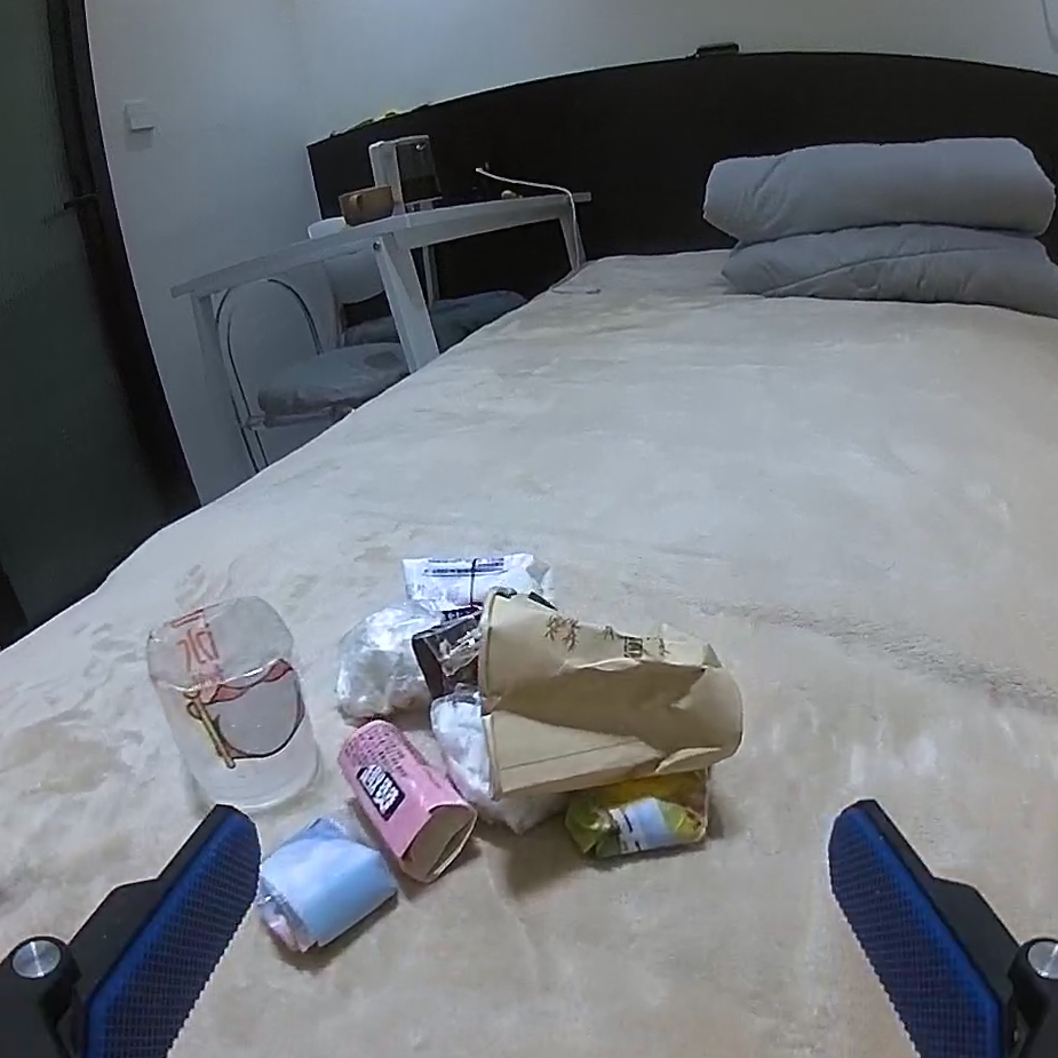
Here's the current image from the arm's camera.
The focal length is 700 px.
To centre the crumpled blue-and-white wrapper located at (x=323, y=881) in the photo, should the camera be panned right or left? left
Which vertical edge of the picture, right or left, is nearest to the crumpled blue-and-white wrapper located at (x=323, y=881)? left
